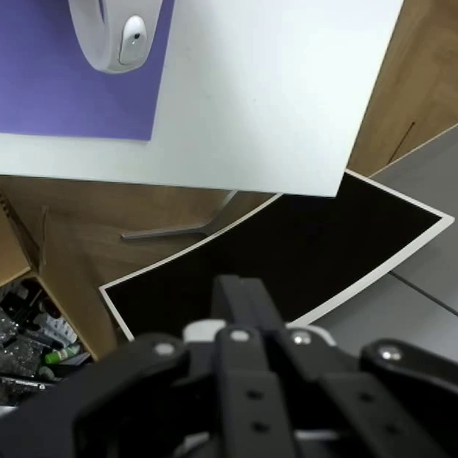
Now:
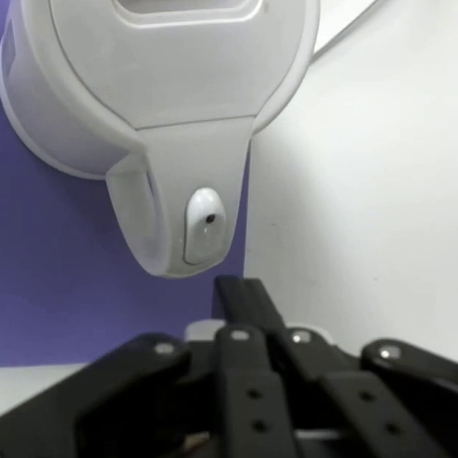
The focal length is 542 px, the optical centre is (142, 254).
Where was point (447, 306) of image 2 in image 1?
[301, 128]
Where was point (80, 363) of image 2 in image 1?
[37, 135]
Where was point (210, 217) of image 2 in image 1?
[136, 35]
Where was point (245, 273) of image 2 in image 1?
[162, 84]
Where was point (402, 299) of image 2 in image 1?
[271, 118]
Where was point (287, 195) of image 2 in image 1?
[200, 26]
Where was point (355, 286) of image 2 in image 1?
[239, 104]
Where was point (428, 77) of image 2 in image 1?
out of view
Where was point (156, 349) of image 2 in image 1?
on the gripper
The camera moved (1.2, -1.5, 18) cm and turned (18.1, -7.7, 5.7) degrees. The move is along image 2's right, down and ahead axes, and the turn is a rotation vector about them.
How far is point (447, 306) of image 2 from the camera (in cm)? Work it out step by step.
Same point in image 1: (301, 128)
Lens distortion: small
Corrected for the turn = (301, 128) rotated by (-18.1, 7.7, -5.7) degrees = (373, 281)
Parallax in x = 373 − 447 = -74 px
Pixels from centre = 373 − 142 = 231 px
Depth = (focal length × move right − pixels from centre × move ahead) / parallax = (542 × 1.2 − 231 × 18) / (-74) = (650.4 − 4158) / (-74) = -3507.6 / (-74) = 47.4 cm
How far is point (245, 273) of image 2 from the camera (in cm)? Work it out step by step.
Same point in image 1: (162, 84)
Lens distortion: small
Corrected for the turn = (162, 84) rotated by (-18.1, 7.7, -5.7) degrees = (225, 255)
Parallax in x = 225 − 245 = -20 px
Pixels from centre = 225 − 142 = 83 px
Depth = (focal length × move right − pixels from centre × move ahead) / parallax = (542 × 1.2 − 83 × 18) / (-20) = (650.4 − 1494) / (-20) = -843.6 / (-20) = 42.2 cm
